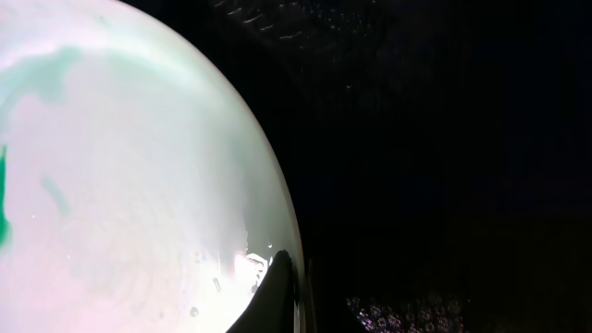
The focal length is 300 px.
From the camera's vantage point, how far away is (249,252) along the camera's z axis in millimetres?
102

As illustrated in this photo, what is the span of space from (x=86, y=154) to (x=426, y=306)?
0.433 ft

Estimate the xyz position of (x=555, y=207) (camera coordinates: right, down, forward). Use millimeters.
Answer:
(73, 12, 83)

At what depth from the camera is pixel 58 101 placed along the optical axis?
11.4cm

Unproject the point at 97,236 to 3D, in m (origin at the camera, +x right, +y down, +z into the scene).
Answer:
(-0.077, 0.028, 0.117)

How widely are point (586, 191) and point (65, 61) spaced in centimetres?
17.4

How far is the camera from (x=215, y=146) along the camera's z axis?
102mm

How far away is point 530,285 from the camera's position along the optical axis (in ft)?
0.283

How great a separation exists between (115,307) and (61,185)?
5.3cm

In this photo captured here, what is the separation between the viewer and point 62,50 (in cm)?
11.1

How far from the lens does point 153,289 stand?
11.2 centimetres

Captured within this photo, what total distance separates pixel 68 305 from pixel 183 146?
8.6cm

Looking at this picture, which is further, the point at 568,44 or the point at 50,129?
the point at 50,129

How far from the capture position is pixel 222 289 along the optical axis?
105 millimetres

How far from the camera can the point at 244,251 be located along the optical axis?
0.102m

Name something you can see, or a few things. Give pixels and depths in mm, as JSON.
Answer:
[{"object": "plate", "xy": [120, 184], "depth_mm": 112}]
